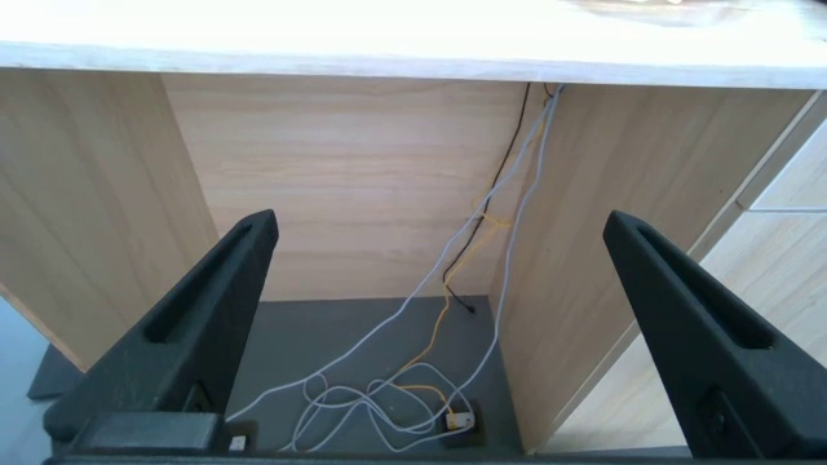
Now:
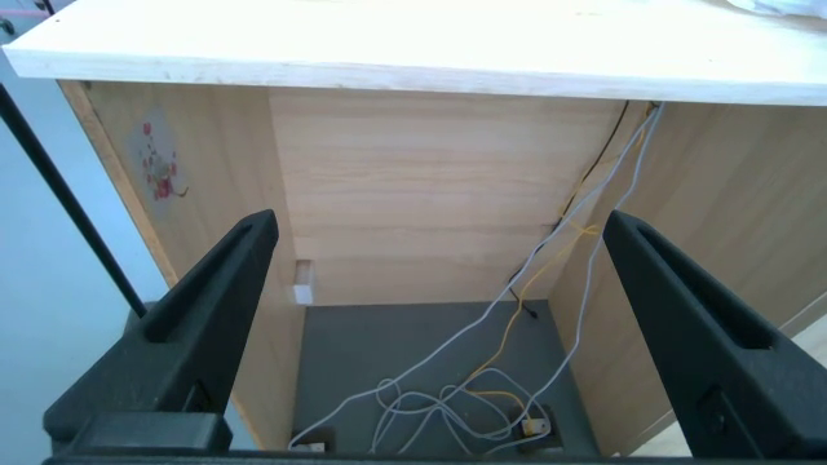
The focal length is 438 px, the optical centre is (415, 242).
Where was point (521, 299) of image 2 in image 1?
[455, 294]
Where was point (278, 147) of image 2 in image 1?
[184, 141]
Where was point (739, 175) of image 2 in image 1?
[612, 163]
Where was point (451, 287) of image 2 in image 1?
[387, 282]
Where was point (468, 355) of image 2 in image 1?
[400, 350]
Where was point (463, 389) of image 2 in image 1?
[390, 383]
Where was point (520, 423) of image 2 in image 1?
[442, 416]
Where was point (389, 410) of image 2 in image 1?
[313, 403]
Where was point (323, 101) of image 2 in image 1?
[220, 95]
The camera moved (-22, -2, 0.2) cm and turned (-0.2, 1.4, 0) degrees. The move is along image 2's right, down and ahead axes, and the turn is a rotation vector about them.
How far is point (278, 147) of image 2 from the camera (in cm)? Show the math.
Same point in image 1: (184, 141)
Lens distortion: small
Corrected for the turn = (184, 141) rotated by (0.2, -1.4, 0) degrees = (170, 138)
Shift in x = 170 - 278 = -108 px
Pixels from centre = 170 - 415 = -245 px
Depth = (focal length * move right - pixels from centre * move ahead) / shift = (438 * (-22) - (-245) * 0.2) / (-108) = (-9636 - (-49)) / (-108) = -9587 / (-108) = 88.8 cm
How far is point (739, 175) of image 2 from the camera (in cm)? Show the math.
Same point in image 1: (612, 163)
Lens distortion: small
Corrected for the turn = (612, 163) rotated by (0.2, -1.4, 0) degrees = (599, 162)
Shift in x = 599 - 739 = -140 px
Pixels from centre = 599 - 415 = 184 px
Depth = (focal length * move right - pixels from centre * move ahead) / shift = (438 * (-22) - 184 * 0.2) / (-140) = (-9636 - 36.8) / (-140) = -9672.8 / (-140) = 69.1 cm
